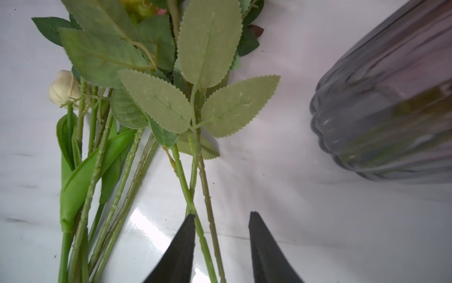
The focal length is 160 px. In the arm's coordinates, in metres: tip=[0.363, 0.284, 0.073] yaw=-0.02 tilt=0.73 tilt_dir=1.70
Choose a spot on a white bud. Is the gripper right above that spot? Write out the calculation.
White bud: pixel (65, 87)
Going straight down, the gripper lands at: (229, 209)
Gap right in the picture ≈ -0.175 m
Gap up in the picture ≈ 0.113 m
Picture right, in the arm's axes = (cos(yaw), sin(yaw)) = (cos(-0.02), sin(-0.02)) = (1.000, -0.020)
Picture up, in the arm's axes = (-sin(yaw), cos(yaw)) = (0.020, 1.000)
Move = gap right · picture right + gap up · picture up = -0.175 · (1.000, -0.020) + 0.113 · (0.020, 1.000) = (-0.173, 0.117) m
Goal = tip + move = (0.363, 0.284) + (-0.173, 0.117) = (0.190, 0.401) m
Distance to move = √((-0.173)² + 0.117²) = 0.209 m
Lined up (within 0.02 m)? 0.209 ≥ 0.02, so no
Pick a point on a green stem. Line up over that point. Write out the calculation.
Green stem: pixel (131, 155)
Going straight down, the gripper lands at: (229, 209)
Gap right in the picture ≈ -0.098 m
Gap up in the picture ≈ 0.046 m
Picture right, in the arm's axes = (cos(yaw), sin(yaw)) = (cos(-0.02), sin(-0.02)) = (1.000, -0.020)
Picture up, in the arm's axes = (-sin(yaw), cos(yaw)) = (0.020, 1.000)
Move = gap right · picture right + gap up · picture up = -0.098 · (1.000, -0.020) + 0.046 · (0.020, 1.000) = (-0.097, 0.048) m
Goal = tip + move = (0.363, 0.284) + (-0.097, 0.048) = (0.266, 0.332) m
Distance to move = √((-0.097)² + 0.048²) = 0.108 m
Lined up already (within 0.02 m)? 0.108 ≥ 0.02, so no
